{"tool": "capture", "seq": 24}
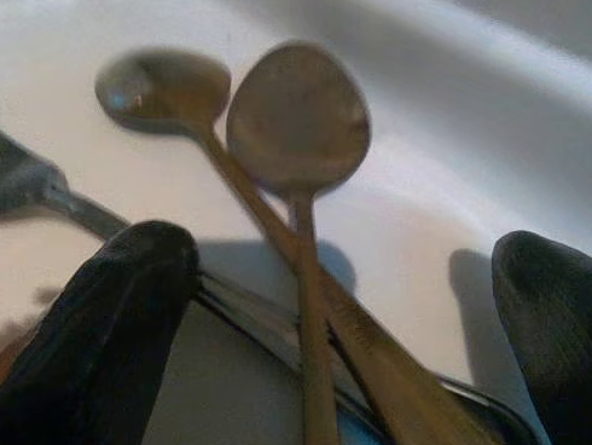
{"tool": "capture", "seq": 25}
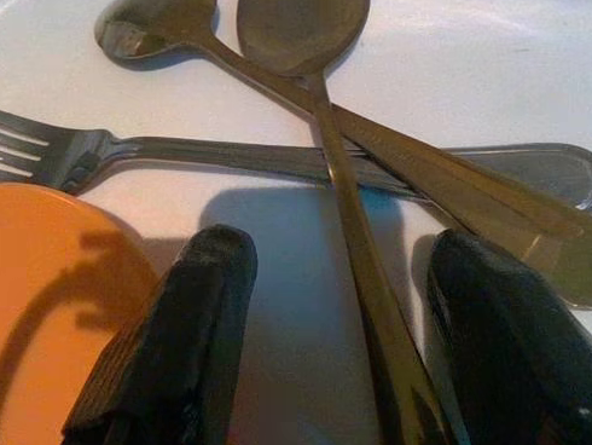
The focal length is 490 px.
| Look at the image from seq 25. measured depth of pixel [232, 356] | 85mm |
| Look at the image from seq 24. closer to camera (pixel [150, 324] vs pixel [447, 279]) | pixel [150, 324] |
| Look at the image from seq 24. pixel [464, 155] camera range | 128mm |
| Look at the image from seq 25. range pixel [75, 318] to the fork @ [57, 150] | 55mm |
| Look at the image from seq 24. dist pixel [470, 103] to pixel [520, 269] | 51mm |
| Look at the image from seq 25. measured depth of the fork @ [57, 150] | 148mm |
